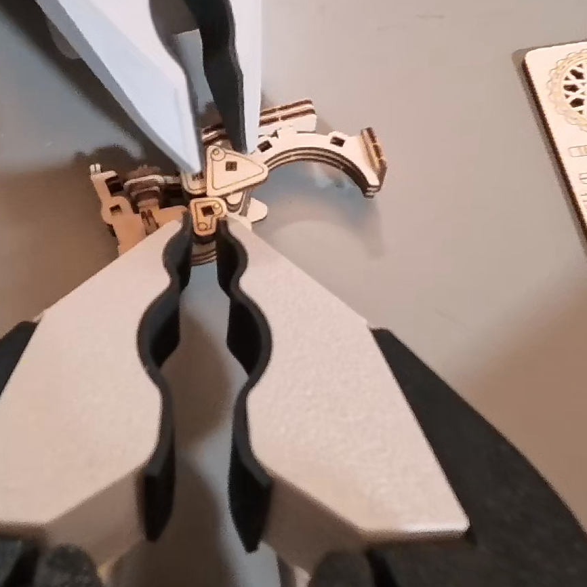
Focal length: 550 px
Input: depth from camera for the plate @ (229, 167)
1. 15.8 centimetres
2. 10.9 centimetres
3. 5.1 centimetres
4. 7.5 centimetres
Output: 1
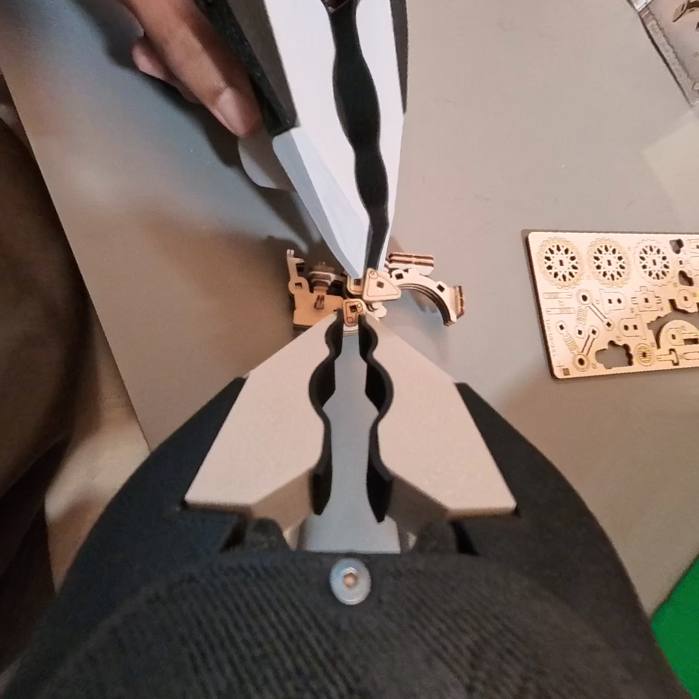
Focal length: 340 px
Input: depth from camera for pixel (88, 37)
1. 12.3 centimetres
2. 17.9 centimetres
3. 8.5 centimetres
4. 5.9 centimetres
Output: 2
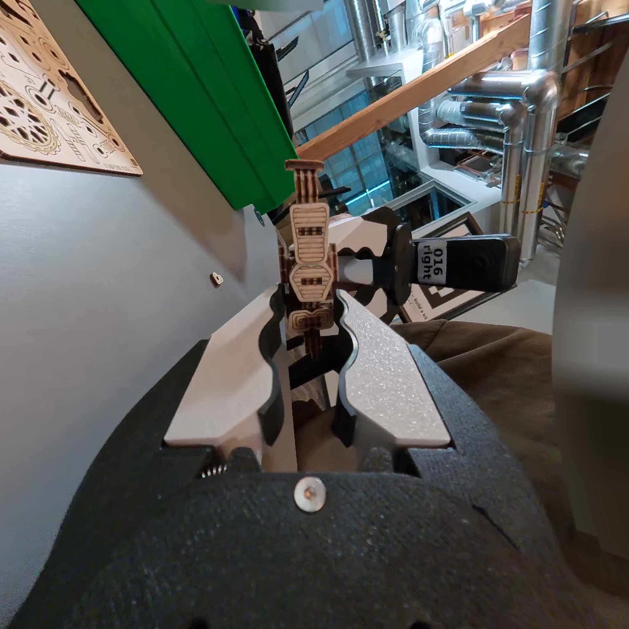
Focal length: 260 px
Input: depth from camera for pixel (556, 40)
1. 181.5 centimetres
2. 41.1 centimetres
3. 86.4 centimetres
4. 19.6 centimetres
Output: 1
